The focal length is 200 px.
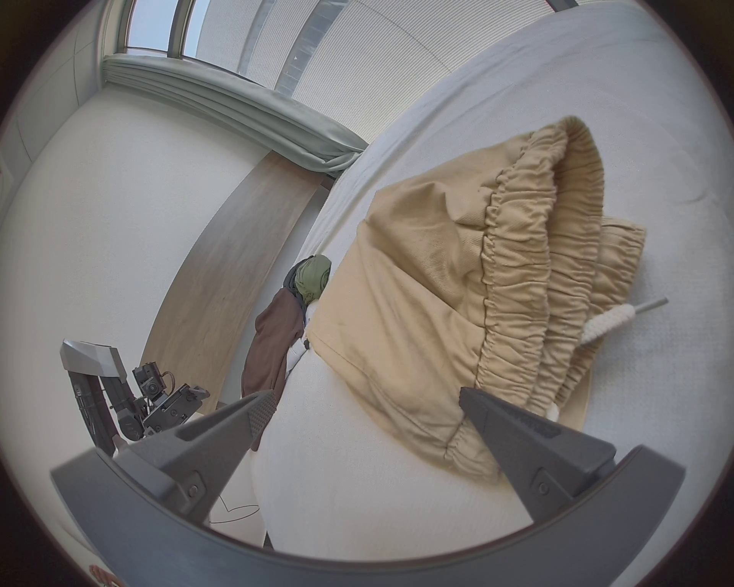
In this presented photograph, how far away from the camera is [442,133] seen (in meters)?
0.266

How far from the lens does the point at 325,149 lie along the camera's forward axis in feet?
3.229

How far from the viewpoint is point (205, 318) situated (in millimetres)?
710

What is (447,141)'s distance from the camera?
9.50 inches

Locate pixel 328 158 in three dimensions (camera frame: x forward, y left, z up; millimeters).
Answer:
(1025, 223, 808)

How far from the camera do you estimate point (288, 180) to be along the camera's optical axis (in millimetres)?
1038

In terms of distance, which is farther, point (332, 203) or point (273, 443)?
point (332, 203)

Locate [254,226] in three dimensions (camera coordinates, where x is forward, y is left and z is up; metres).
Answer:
(0.898, 0.567, 0.345)

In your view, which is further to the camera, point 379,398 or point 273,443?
point 273,443

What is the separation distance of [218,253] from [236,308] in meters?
0.275

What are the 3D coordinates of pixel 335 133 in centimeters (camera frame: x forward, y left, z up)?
(91.9, 17.5, 90.6)

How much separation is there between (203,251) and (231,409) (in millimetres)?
1011

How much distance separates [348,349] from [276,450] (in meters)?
0.302

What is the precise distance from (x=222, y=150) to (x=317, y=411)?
1445mm

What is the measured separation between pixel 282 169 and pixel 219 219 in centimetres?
49.7

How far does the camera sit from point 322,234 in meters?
0.667

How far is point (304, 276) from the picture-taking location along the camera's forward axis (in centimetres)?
42.1

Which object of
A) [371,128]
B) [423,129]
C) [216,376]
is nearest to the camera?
[423,129]

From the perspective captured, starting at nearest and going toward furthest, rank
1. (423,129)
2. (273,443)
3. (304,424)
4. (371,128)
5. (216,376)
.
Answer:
1. (304,424)
2. (273,443)
3. (423,129)
4. (216,376)
5. (371,128)

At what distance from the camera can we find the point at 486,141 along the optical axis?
6.68 inches

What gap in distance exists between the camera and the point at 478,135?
18.5 centimetres

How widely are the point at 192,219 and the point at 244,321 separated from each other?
0.589 meters
